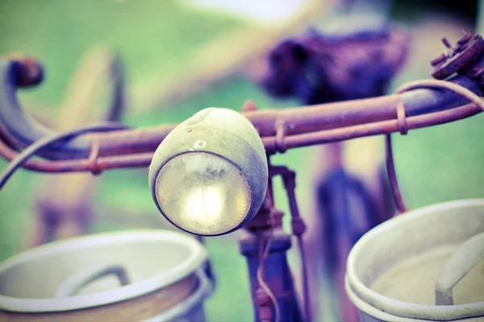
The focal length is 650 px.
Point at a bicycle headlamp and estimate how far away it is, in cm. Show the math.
Pixel: (210, 172)
Opposite edges: (186, 230), (235, 111)
Size in pixels = √((235 − 186)² + (230 − 111)²) = 129 px
Real size ≈ 9.5 cm
Distance from the camera = focal length × real size / size in pixels = 650 × 9.5 / 129 = 47.9 cm
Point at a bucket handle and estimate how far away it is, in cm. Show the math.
Pixel: (90, 278)
Opposite edges: (57, 288), (124, 269)
Size in pixels = √((124 − 57)² + (288 − 269)²) = 70 px
Real size ≈ 7.5 cm
Distance from the camera = focal length × real size / size in pixels = 650 × 7.5 / 70 = 69.6 cm
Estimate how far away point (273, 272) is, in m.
0.642
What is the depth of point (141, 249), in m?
0.828
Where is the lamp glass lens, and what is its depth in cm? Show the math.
Pixel: (202, 193)
Opposite edges: (157, 176), (248, 209)
Size in pixels = √((248 − 157)² + (209 − 176)²) = 97 px
Real size ≈ 7.2 cm
Distance from the camera = focal length × real size / size in pixels = 650 × 7.2 / 97 = 48.2 cm
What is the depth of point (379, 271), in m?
0.642
